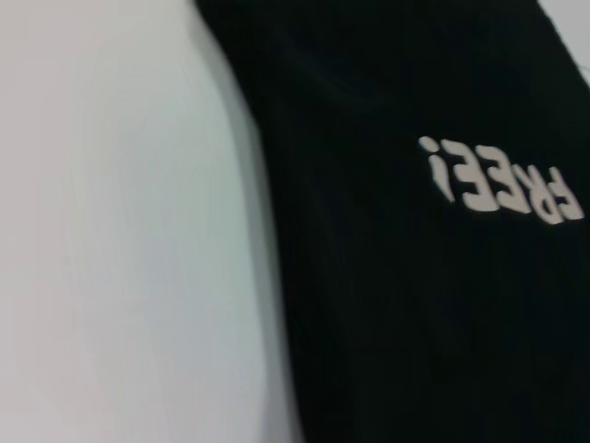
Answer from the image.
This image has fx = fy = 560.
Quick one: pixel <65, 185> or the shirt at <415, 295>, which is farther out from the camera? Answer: The shirt at <415, 295> is the farther one.
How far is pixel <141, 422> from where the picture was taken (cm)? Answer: Its depth is about 17.6 cm.
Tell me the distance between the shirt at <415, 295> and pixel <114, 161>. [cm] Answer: Roughly 15.1 cm in a straight line.
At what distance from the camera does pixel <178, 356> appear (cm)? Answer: 19.4 cm.
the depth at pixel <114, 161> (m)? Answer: I'd say 0.219 m.
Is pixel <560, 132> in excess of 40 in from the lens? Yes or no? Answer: No.
